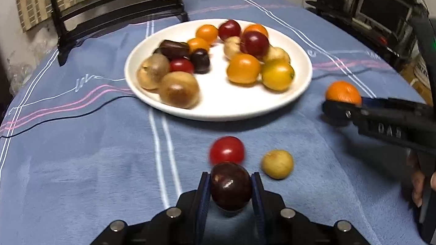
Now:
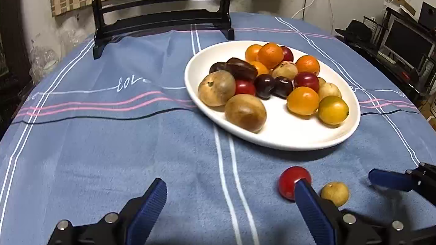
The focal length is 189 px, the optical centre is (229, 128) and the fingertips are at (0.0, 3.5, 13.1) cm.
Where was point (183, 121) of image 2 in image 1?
[125, 107]
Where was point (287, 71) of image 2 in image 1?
[232, 43]
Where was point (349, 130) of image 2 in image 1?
[295, 92]
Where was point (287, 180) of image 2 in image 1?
[216, 152]
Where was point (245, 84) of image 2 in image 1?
[181, 62]
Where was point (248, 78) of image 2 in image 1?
[181, 56]
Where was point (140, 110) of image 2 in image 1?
[91, 105]
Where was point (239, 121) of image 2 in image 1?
[169, 98]
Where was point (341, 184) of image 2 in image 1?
[280, 151]
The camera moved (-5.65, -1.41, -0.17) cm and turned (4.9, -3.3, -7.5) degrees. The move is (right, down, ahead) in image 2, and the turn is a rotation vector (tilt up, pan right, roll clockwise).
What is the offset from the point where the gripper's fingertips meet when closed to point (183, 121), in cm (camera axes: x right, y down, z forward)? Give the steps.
Same point in image 1: (125, 107)
Lens distortion: too large to triangulate
Depth by eye ~ 20.4 cm
Right of the camera = (x - centre x) * depth / focal length = (183 - 229) * 20.4 / 189 = -5.0 cm
Down from the camera = (y - centre y) * depth / focal length = (121 - 128) * 20.4 / 189 = -0.8 cm
Offset = (right, down, depth) - fingertips = (-5.0, -0.8, 20.4) - (0.0, 3.5, 13.1) = (-5.0, -4.3, 7.3) cm
Between the fingers? no
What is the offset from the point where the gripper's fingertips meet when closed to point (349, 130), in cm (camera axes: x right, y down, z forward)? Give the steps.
Same point in image 1: (295, 92)
Lens distortion: too large to triangulate
Depth by eye ~ 18.7 cm
Right of the camera ~ 13.9 cm
Down from the camera ~ 0.2 cm
Offset = (right, down, depth) - fingertips = (13.9, 0.2, 18.7) - (0.0, 3.5, 13.1) = (13.9, -3.3, 5.6) cm
Between the fingers? no
